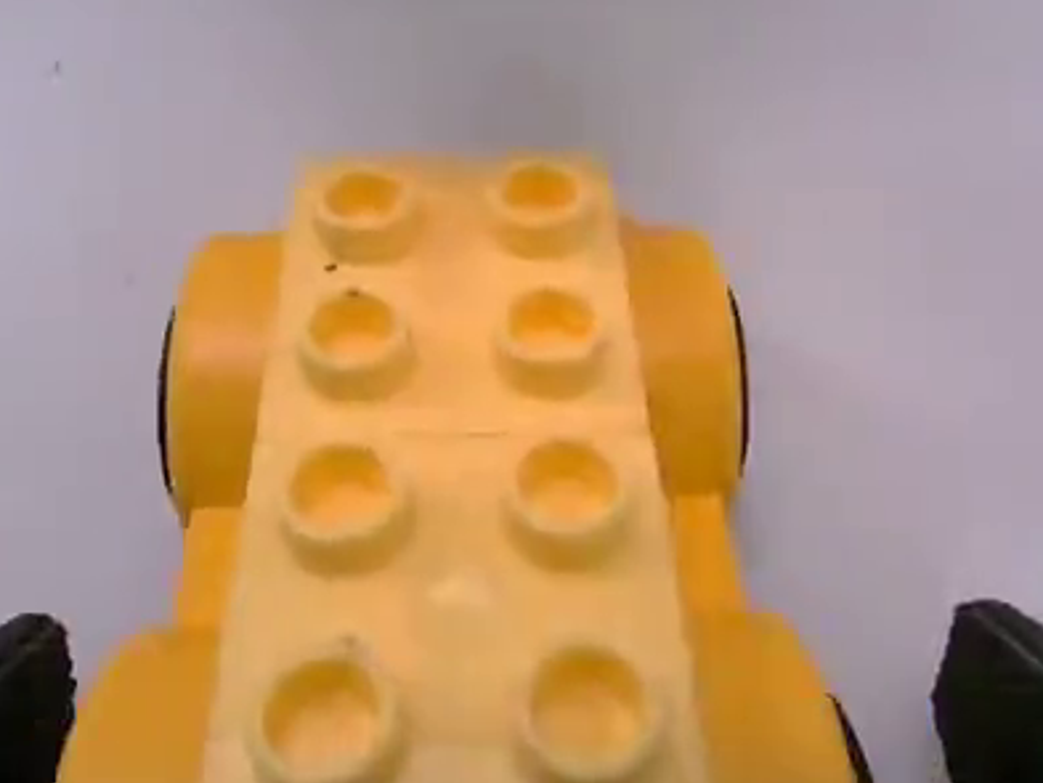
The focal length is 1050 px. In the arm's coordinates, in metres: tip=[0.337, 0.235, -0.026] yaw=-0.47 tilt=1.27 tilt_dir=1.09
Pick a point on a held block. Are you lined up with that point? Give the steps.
Held block: at (457, 633)
Where the gripper would land, going straight down: (512, 667)
Offset right in the image ≈ -0.005 m
Offset up in the image ≈ -0.010 m, after correcting for the viewing angle (in raw pixels, the point is above the landing spot)
Image right, in the arm's axes = (cos(yaw), sin(yaw)) = (cos(-0.47), sin(-0.47)) = (0.892, -0.453)
Image up, in the arm's axes = (-sin(yaw), cos(yaw)) = (0.453, 0.892)
Move = offset right × image right + offset up × image up = -0.005 × (0.892, -0.453) + (-0.010) × (0.453, 0.892) = (-0.009, -0.007) m
New position = tip + move = (0.337, 0.235) + (-0.009, -0.007) = (0.328, 0.228) m
Length of the move = √((-0.009)² + (-0.007)²) = 0.011 m
Lined up (within 0.02 m)? 0.011 < 0.02, so yes
